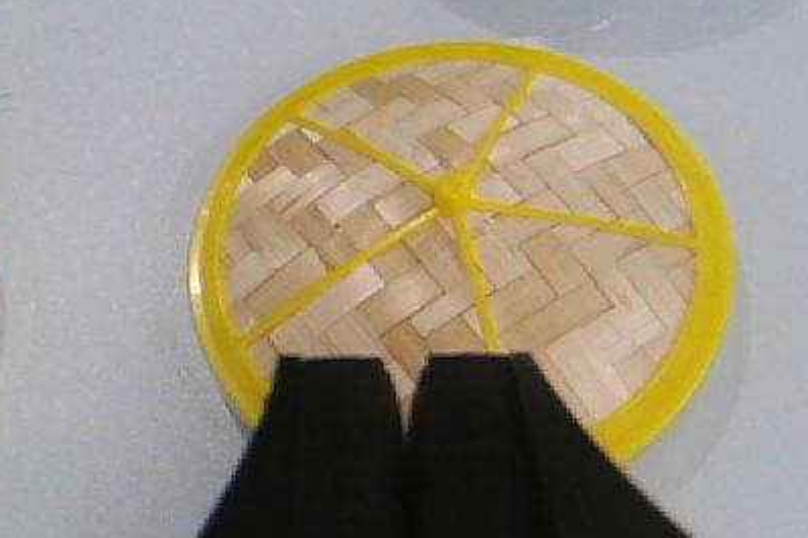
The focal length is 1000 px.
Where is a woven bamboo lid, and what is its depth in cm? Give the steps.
Pixel: (449, 195)
Opposite edges: (199, 214), (729, 270)
Size in the image = √((729 - 199)² + (270 - 214)²) = 533 px
Actual size ≈ 21.9 cm
Depth = focal length × actual size / size in the image = 1000 × 21.9 / 533 = 41.1 cm
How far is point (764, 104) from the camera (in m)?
0.471
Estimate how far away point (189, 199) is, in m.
0.459
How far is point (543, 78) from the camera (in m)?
0.459
